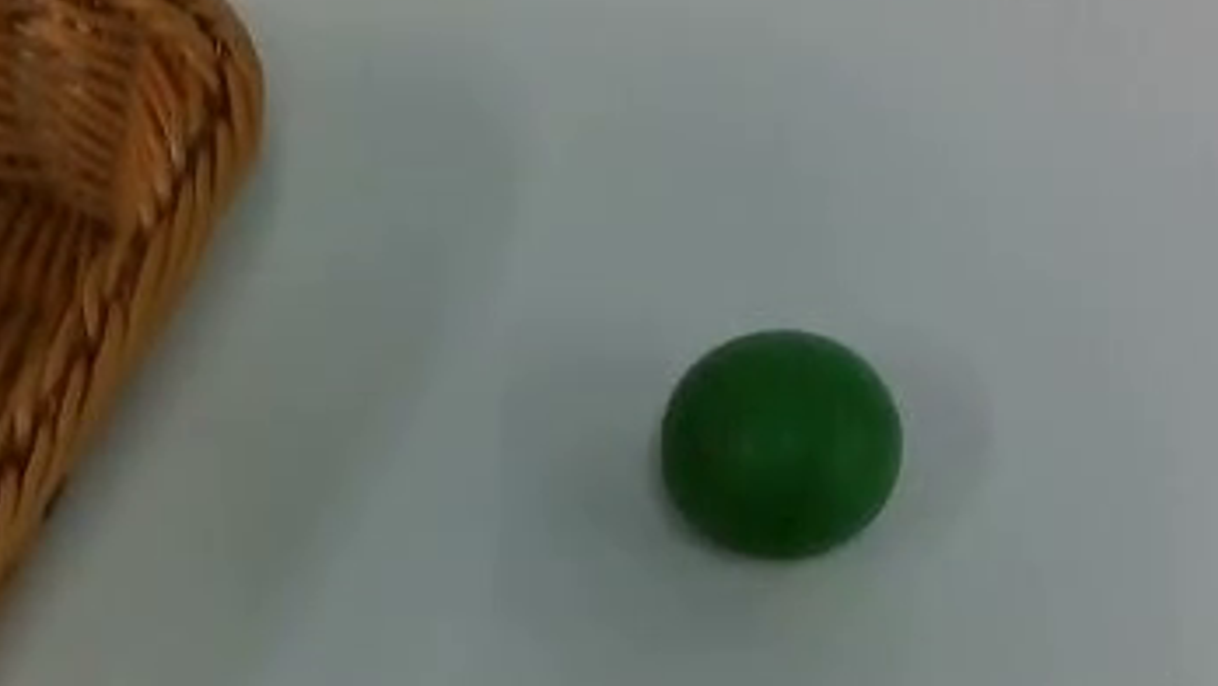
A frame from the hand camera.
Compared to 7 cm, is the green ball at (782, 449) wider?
No
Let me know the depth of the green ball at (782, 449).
38.2 cm
